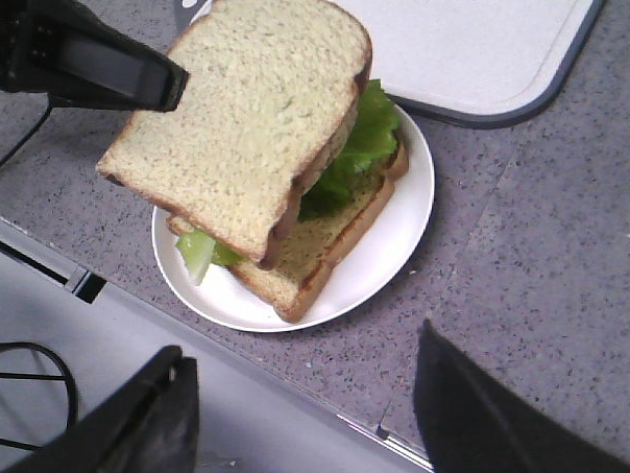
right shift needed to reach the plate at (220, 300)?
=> no
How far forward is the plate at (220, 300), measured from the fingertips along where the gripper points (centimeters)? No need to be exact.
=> 19 centimeters
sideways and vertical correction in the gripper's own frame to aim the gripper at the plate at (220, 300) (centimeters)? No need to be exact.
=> 5 centimeters to the left and 8 centimeters down
